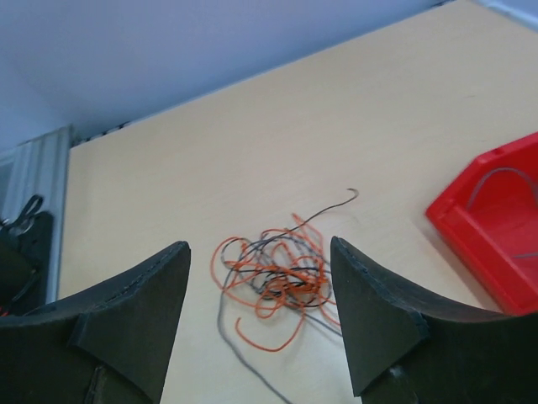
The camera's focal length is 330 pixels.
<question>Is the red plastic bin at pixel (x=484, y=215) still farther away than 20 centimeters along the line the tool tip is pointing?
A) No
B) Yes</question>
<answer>A</answer>
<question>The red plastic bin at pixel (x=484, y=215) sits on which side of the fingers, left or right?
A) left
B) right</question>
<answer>B</answer>
